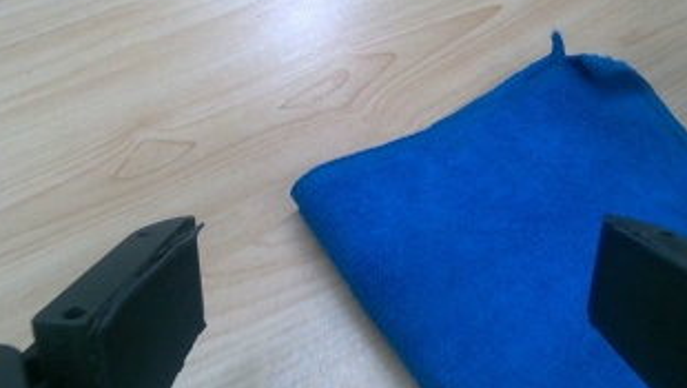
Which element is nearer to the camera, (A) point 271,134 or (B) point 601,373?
(B) point 601,373

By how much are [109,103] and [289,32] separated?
0.09 metres

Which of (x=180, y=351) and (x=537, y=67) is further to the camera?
(x=537, y=67)

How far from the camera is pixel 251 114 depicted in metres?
0.20

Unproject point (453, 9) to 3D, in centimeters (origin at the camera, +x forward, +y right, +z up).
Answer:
(24.6, 5.5, 9.3)

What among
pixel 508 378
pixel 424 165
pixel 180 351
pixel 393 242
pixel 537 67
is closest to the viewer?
pixel 180 351

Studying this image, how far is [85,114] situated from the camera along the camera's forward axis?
0.19 meters

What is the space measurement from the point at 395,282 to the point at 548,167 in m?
0.08

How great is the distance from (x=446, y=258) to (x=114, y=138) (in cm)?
13.1

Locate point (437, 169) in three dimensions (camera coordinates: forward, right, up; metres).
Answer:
(0.182, 0.035, 0.009)

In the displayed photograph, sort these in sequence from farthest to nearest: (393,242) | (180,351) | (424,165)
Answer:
(424,165)
(393,242)
(180,351)

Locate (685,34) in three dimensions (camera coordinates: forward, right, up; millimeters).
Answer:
(252, 179, 83)

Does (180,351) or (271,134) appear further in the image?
(271,134)

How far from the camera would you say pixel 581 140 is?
193mm

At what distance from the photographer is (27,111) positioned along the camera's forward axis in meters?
0.19

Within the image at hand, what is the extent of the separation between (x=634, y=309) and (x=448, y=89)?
145mm

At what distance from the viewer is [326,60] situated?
217 millimetres

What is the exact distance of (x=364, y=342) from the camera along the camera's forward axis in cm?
14.8

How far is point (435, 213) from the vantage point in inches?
6.69

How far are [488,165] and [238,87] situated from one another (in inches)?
4.20

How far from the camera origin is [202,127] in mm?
189

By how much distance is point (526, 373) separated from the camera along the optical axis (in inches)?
5.58

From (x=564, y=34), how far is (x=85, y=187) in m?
0.23
